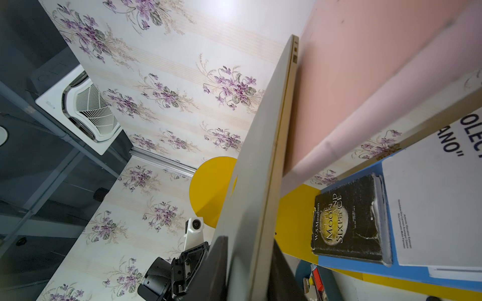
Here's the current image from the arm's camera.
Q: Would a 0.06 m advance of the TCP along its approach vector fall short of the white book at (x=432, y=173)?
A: Yes
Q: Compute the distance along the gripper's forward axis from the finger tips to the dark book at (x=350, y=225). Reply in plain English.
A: Approx. 0.193 m.
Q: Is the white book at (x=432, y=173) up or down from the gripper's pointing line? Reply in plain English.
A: The gripper should go down.
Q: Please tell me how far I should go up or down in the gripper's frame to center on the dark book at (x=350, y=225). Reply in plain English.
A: Move 0.207 m down.
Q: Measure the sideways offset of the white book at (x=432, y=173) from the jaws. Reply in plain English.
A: 0.246 m right, roughly.
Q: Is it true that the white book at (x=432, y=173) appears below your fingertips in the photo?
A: No.
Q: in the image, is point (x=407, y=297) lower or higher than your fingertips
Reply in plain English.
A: Point (x=407, y=297) is lower in the image.
